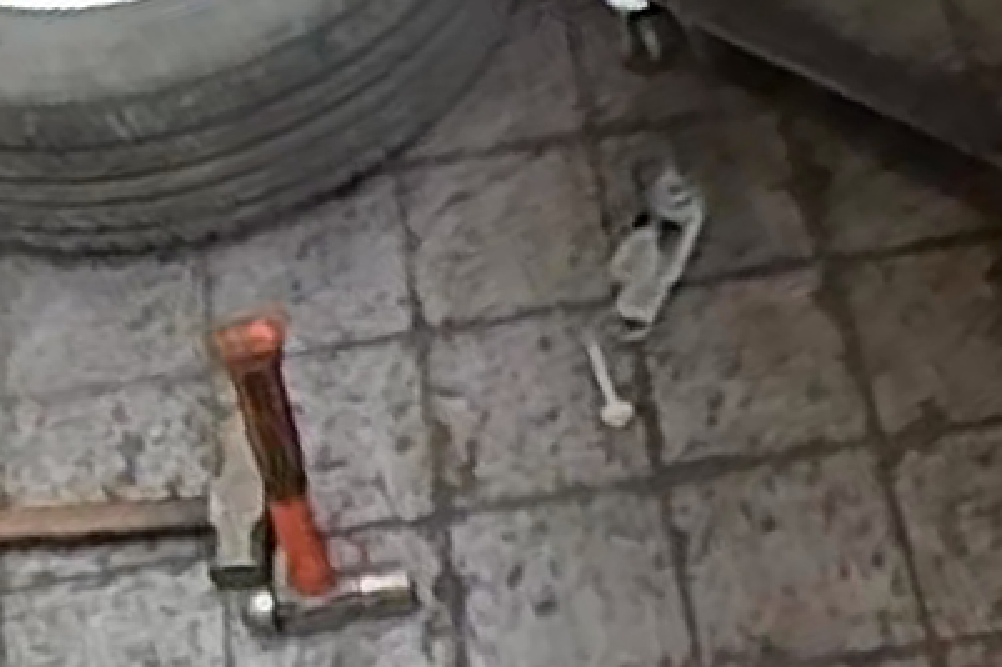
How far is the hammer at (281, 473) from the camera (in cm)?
120.4
